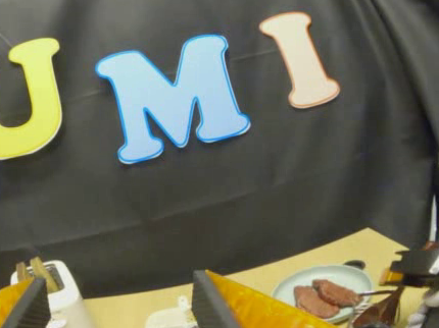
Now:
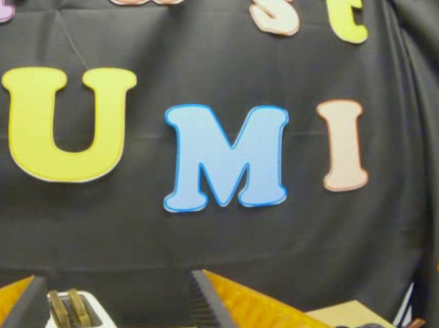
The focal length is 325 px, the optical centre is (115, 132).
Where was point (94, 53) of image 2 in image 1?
[17, 32]
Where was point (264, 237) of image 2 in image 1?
[240, 172]
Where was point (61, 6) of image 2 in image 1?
out of view
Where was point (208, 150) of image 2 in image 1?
[149, 93]
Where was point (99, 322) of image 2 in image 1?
[62, 286]
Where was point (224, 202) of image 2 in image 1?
[182, 142]
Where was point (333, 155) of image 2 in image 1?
[291, 70]
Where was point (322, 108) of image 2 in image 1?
[264, 26]
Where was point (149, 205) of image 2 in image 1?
[105, 161]
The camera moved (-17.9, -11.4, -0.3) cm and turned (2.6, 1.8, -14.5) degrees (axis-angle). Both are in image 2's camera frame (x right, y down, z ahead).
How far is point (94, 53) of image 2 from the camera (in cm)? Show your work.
In image 1: (17, 32)
Lens distortion: too large to triangulate
Depth by eye ≈ 92.5 cm
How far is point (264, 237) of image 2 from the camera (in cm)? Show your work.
In image 1: (240, 172)
Lens distortion: too large to triangulate
Depth by eye ≈ 89.1 cm
